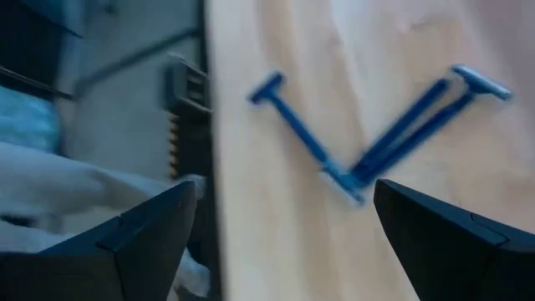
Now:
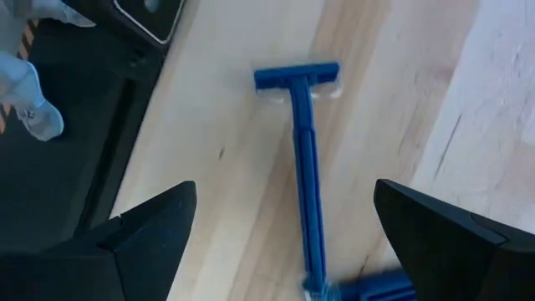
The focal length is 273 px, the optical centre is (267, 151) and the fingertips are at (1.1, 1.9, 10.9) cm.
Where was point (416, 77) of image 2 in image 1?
[325, 49]
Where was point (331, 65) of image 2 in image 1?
[275, 73]
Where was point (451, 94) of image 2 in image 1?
[346, 46]
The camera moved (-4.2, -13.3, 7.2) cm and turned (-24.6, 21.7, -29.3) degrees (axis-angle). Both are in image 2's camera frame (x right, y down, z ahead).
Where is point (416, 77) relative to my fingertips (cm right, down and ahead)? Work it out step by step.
Same point in image 1: (325, 49)
Lens distortion: small
Corrected for the turn = (325, 49) rotated by (24.6, -21.7, 29.3) degrees = (312, -77)
Shift in y = -77 − 77 = -154 px
Pixels from centre = -77 − 151 = -228 px
Depth = (focal length × move down − pixels from centre × move ahead) ÷ shift = (273 × (-13.3) − (-228) × 7.2) ÷ (-154) = (-3630.9 − (-1641.6)) ÷ (-154) = -1989.3 ÷ (-154) = 12.9 cm
Right of the camera ≈ 7.2 cm
Down from the camera ≈ -3.5 cm
From the fingertips = (right, down, depth) − fingertips = (7.2, -3.5, 12.9) − (1.1, 1.9, 10.9) = (6.1, -5.4, 2.0) cm
Between the fingers? no
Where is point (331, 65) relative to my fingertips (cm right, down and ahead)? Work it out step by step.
Same point in image 1: (275, 73)
Lens distortion: small
Corrected for the turn = (275, 73) rotated by (24.6, -21.7, 29.3) degrees = (246, -94)
Shift in y = -94 − 65 = -159 px
Pixels from centre = -94 − 151 = -245 px
Depth = (focal length × move down − pixels from centre × move ahead) ÷ shift = (273 × (-13.3) − (-245) × 7.2) ÷ (-159) = (-3630.9 − (-1764)) ÷ (-159) = -1866.9 ÷ (-159) = 11.7 cm
Right of the camera = (x − centre x) × depth ÷ focal length = (331 − 267) × 11.7 ÷ 273 = 2.7 cm
Down from the camera = (y − centre y) × depth ÷ focal length = (65 − 151) × 11.7 ÷ 273 = -3.7 cm
From the fingertips = (right, down, depth) − fingertips = (2.7, -3.7, 11.7) − (1.1, 1.9, 10.9) = (1.6, -5.6, 0.8) cm
Between the fingers? no
